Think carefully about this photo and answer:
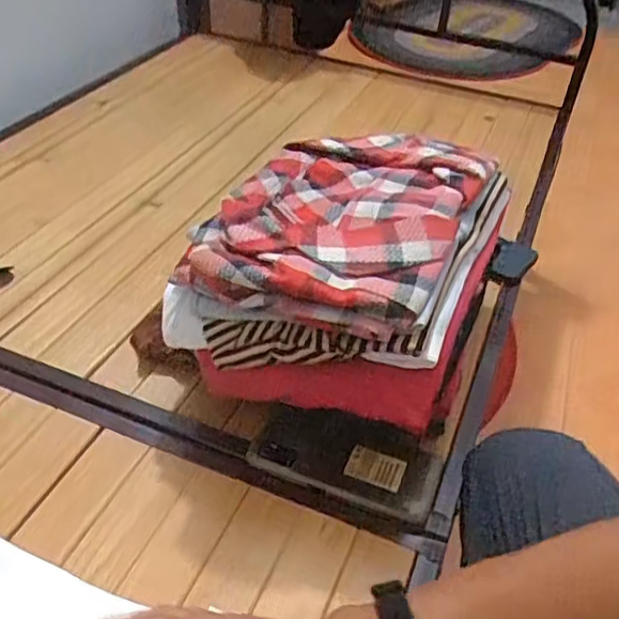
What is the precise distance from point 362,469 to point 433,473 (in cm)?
6.3

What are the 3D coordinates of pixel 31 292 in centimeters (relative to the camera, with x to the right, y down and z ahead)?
(-31.0, -1.9, 73.2)

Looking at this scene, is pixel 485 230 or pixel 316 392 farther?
pixel 485 230

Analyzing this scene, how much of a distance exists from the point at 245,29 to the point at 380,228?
0.945m

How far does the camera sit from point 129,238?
2.665 feet

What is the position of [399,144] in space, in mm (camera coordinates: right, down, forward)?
(91, -167, 657)

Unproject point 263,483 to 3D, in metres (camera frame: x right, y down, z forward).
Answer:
(-0.039, 0.149, 0.552)

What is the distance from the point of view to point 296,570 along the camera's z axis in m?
0.501

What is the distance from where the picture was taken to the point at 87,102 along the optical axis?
1073 mm

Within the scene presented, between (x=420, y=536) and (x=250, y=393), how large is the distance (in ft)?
0.595

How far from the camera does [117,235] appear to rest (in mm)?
803

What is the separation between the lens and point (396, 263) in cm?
48.3

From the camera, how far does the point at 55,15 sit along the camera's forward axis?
56.74 inches

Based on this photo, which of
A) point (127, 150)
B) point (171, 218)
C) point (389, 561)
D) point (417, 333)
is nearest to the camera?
point (417, 333)

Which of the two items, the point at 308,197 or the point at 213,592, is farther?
the point at 308,197

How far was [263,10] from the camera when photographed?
129.9 centimetres

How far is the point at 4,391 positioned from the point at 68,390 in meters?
0.058

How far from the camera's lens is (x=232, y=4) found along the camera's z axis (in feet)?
4.267

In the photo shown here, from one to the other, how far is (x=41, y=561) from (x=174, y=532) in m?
0.099

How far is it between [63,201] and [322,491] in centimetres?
52.9

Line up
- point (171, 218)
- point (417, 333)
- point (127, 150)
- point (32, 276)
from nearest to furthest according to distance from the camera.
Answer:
1. point (417, 333)
2. point (32, 276)
3. point (171, 218)
4. point (127, 150)

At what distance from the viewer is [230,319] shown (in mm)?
516

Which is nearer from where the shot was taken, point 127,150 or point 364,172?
point 364,172
